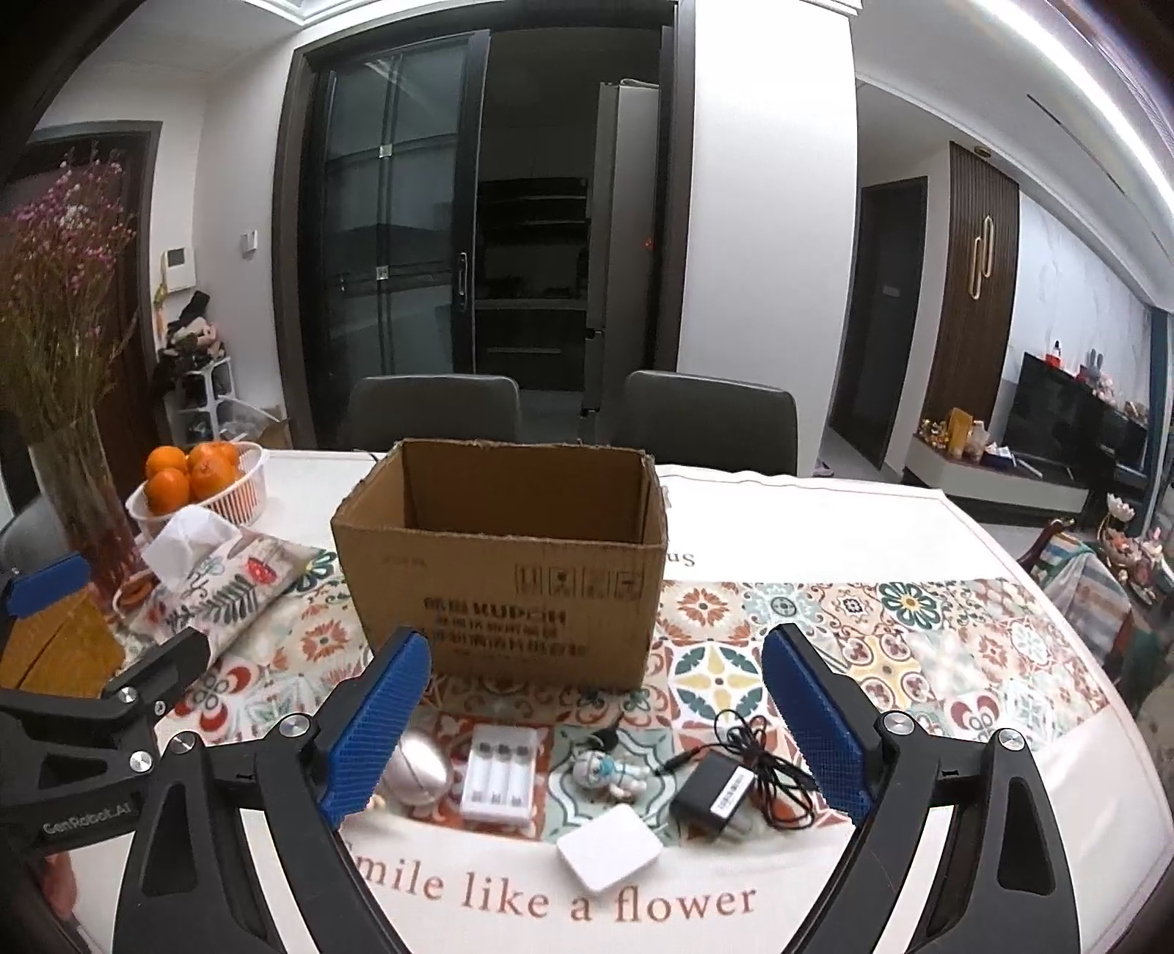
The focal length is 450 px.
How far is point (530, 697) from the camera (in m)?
0.337
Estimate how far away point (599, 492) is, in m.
0.410
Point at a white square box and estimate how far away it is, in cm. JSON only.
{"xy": [608, 847], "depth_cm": 21.1}
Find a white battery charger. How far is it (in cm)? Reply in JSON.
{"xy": [499, 781], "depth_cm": 26.0}
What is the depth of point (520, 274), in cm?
306.9
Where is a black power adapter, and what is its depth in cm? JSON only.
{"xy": [715, 795], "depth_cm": 23.6}
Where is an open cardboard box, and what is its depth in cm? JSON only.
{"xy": [507, 557], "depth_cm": 27.4}
